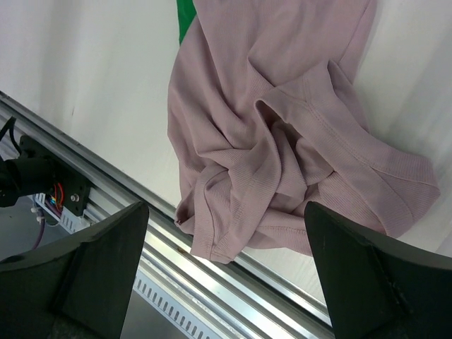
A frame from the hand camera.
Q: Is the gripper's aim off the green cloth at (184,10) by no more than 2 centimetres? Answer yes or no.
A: No
